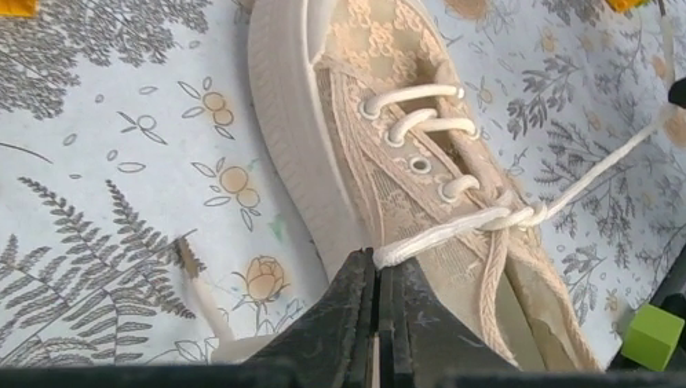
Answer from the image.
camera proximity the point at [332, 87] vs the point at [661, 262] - the point at [332, 87]
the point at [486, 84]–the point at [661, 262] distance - 6.9in
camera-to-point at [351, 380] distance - 2.8in
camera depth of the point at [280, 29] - 9.9in
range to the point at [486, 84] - 14.1in
